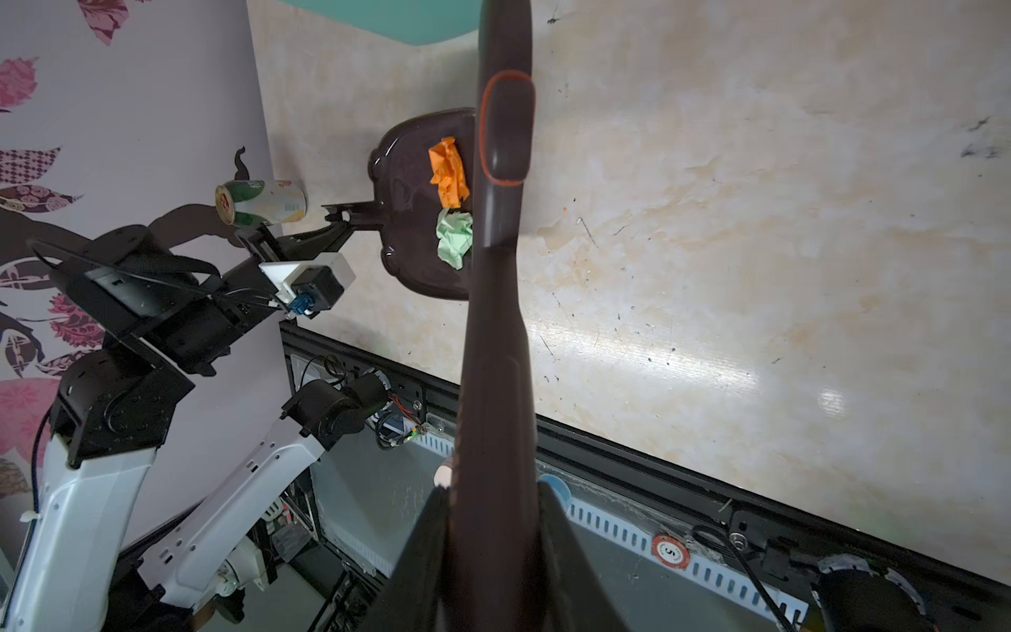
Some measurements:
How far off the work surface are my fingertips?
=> The tool tip's height over the work surface is 30.8cm.
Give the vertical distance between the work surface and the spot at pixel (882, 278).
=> The spot at pixel (882, 278) is 0.0cm above the work surface.
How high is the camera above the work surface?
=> The camera is 37.2cm above the work surface.
